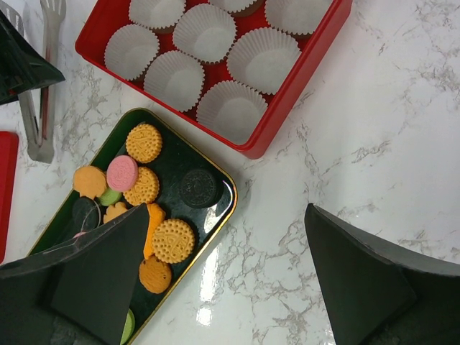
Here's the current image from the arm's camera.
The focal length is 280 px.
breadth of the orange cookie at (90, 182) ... 4cm.
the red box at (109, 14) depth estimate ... 34cm.
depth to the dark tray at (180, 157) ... 33cm.
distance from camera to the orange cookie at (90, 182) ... 34cm.
